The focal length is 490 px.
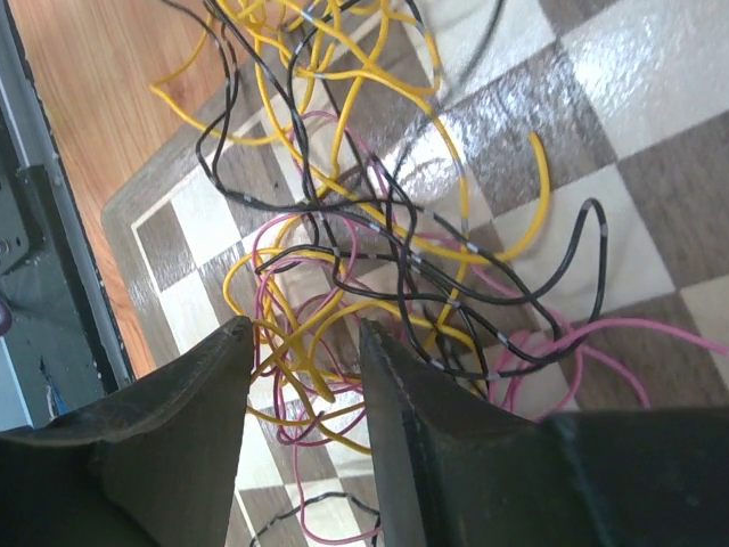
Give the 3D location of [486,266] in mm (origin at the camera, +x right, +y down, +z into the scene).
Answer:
(32, -2, 130)

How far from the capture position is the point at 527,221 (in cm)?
12.3

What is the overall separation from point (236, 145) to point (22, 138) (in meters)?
0.230

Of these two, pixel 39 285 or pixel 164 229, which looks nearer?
pixel 164 229

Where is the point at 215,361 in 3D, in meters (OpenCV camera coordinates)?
(-0.032, 0.019, 0.102)

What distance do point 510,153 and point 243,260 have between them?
100 mm

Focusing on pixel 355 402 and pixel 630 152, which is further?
pixel 355 402

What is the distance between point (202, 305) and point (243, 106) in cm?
8.2

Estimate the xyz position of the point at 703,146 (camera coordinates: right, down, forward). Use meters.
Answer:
(0.068, -0.026, 0.103)

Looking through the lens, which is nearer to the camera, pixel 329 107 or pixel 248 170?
pixel 329 107

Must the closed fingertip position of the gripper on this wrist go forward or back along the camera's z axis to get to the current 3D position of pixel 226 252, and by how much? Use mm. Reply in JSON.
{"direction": "forward", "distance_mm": 34}

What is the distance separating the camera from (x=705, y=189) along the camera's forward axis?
0.104 meters

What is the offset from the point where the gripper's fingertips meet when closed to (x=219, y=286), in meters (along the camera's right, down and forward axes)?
(-0.040, -0.012, 0.040)

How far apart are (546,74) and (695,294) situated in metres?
0.058

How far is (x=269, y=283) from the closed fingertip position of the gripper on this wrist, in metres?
0.031

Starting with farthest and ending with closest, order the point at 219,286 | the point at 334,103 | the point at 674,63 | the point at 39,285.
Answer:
the point at 39,285, the point at 219,286, the point at 334,103, the point at 674,63

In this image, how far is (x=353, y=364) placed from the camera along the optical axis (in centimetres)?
16.0

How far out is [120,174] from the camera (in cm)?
25.2

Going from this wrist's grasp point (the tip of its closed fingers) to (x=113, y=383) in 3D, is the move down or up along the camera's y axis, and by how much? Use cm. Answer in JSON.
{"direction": "down", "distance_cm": 5.2}

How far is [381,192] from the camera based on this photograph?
143 millimetres

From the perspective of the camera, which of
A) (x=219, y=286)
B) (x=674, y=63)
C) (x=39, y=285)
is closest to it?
(x=674, y=63)

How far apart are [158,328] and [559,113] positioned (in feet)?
0.598

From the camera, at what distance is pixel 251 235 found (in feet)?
0.570

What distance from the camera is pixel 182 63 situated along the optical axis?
211 millimetres

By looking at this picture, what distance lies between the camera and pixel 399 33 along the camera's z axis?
0.131 m

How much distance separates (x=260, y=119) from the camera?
0.161m

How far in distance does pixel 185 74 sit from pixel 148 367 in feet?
0.528
